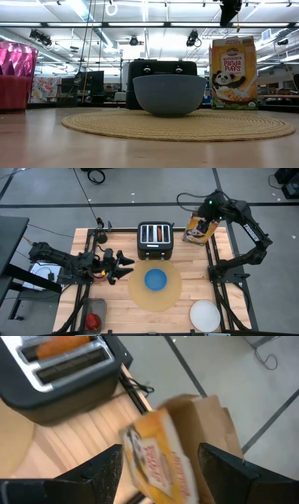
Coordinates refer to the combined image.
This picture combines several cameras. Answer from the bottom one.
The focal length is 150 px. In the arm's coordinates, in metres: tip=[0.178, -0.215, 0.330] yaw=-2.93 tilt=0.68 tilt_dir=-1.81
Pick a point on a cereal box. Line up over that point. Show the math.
Cereal box: at (163, 457)
Where the gripper would land: (111, 454)
Offset right in the picture ≈ 0.054 m
Offset up in the picture ≈ -0.009 m
Picture right, in the arm's axes = (cos(yaw), sin(yaw)) = (cos(-2.93), sin(-2.93)) = (-0.978, -0.210)
Picture up, in the arm's axes = (-sin(yaw), cos(yaw)) = (0.210, -0.978)
Move = offset right * picture right + offset up * picture up = 0.054 * (-0.978, -0.210) + (-0.009) * (0.210, -0.978) = (-0.055, -0.003) m
New position = tip + move = (0.178, -0.215) + (-0.055, -0.003) = (0.123, -0.218) m
Length of the move = sqrt((-0.055)^2 + (-0.003)^2) = 0.055 m
Already lined up (within 0.02 m)? 0.055 >= 0.02, so no
